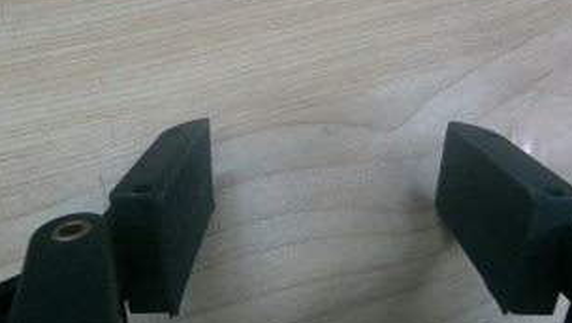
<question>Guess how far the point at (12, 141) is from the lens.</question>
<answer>It's 11.5cm away.</answer>
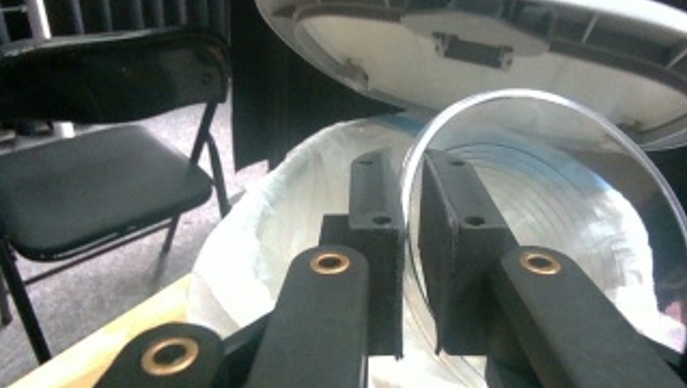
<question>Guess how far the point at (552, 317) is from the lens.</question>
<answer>It's 6.0cm away.</answer>
